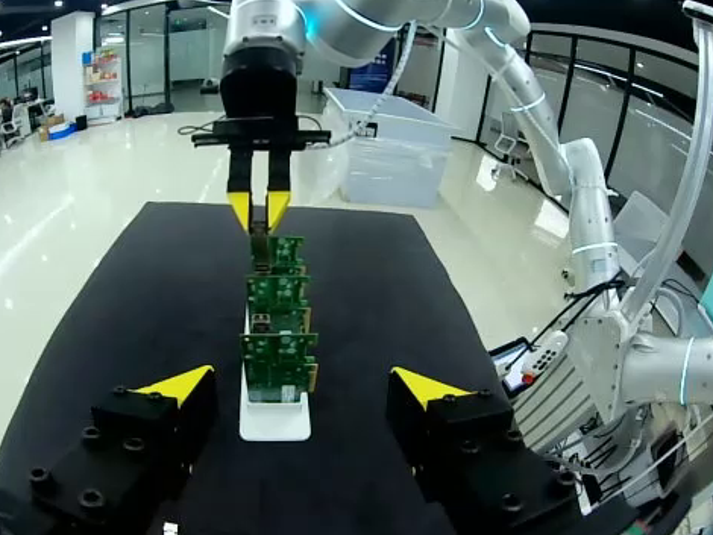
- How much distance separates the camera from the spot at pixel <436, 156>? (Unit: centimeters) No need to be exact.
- It's 245 centimeters away.
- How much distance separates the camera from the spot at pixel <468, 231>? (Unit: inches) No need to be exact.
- Looks like 99 inches.
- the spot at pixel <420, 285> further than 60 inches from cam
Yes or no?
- No.
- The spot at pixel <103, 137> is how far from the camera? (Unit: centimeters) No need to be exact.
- The camera is 343 centimeters from the spot at pixel <103, 137>.
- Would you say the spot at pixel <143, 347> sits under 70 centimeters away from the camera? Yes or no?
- Yes.
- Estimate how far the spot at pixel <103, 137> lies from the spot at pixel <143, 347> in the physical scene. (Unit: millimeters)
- Approximately 5101 millimeters.
